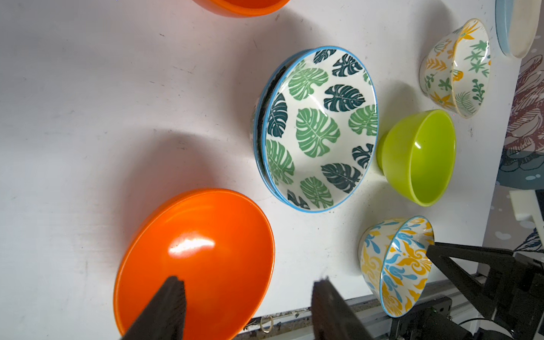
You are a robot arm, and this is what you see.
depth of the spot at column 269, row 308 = 0.294 meters
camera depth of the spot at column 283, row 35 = 0.238 meters
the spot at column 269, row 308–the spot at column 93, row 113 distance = 0.250 meters
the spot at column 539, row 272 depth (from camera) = 0.285 meters
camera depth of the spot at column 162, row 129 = 0.191 meters
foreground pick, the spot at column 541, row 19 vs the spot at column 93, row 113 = the spot at column 93, row 113
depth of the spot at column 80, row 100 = 0.157 meters
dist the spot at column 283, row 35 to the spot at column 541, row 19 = 0.791 meters
